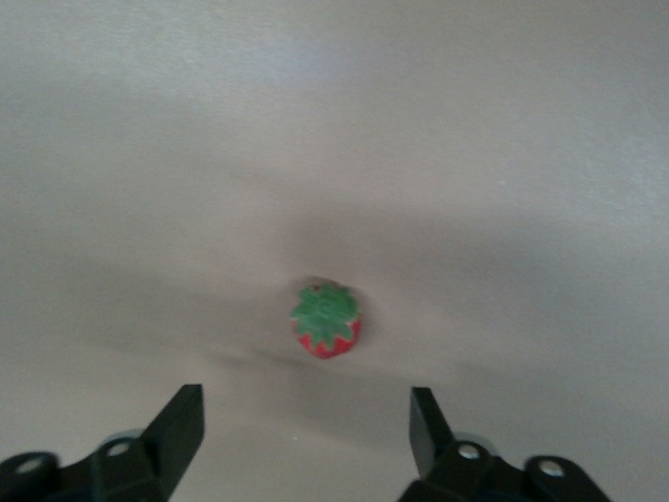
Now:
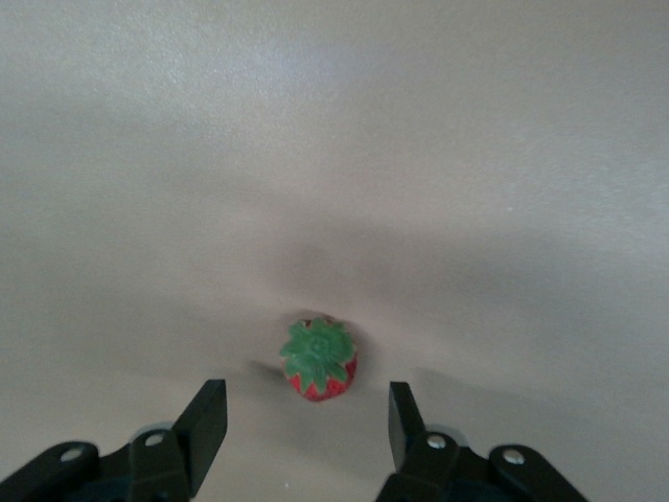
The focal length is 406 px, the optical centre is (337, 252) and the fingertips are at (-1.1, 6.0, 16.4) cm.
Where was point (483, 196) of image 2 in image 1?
[478, 170]
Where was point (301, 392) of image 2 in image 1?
[310, 349]
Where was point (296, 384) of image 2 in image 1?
[305, 342]
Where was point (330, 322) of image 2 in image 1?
[337, 287]
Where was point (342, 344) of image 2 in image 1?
[348, 306]
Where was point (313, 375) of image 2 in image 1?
[321, 334]
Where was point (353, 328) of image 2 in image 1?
[358, 293]
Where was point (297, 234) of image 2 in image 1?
[303, 207]
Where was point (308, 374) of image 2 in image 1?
[317, 333]
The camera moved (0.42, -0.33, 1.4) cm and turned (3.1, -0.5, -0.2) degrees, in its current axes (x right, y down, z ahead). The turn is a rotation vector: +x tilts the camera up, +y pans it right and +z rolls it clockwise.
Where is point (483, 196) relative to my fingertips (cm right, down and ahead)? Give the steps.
In image 1: (478, 170)
Lens distortion: small
With the camera's turn undone = (478, 170) rotated by (-3.1, 0.5, 0.2) degrees = (481, 193)
Parallax in y = 193 - 196 = -3 px, too small to triangulate
Depth by eye ~ 16.2 cm
Right of the camera = (x - centre x) * depth / focal length = (483 - 337) * 16.2 / 406 = 5.8 cm
Down from the camera = (y - centre y) * depth / focal length = (196 - 252) * 16.2 / 406 = -2.2 cm
Offset = (right, down, depth) - fingertips = (5.8, -2.2, 16.2) - (-1.1, 6.0, 16.4) = (6.9, -8.2, -0.2) cm
Would the fingertips close on that exact spot? no
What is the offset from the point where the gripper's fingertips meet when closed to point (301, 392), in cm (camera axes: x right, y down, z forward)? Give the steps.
In image 1: (310, 349)
Lens distortion: small
With the camera's turn undone = (310, 349) rotated by (-3.1, 0.5, 0.2) degrees = (313, 372)
Parallax in y = 372 - 392 = -20 px
Pixels from centre = 372 - 252 = 120 px
Depth = (focal length * move down - pixels from centre * move ahead) / parallax = (406 * (-0.33) - 120 * 1.4) / (-20) = (-133.98 - 168) / (-20) = -301.98 / (-20) = 15.1 cm
Right of the camera = (x - centre x) * depth / focal length = (301 - 337) * 15.1 / 406 = -1.3 cm
Down from the camera = (y - centre y) * depth / focal length = (392 - 252) * 15.1 / 406 = 5.2 cm
Offset = (right, down, depth) - fingertips = (-1.3, 5.2, 15.1) - (-1.1, 6.0, 16.4) = (-0.2, -0.8, -1.3) cm
Would the fingertips close on that exact spot? yes
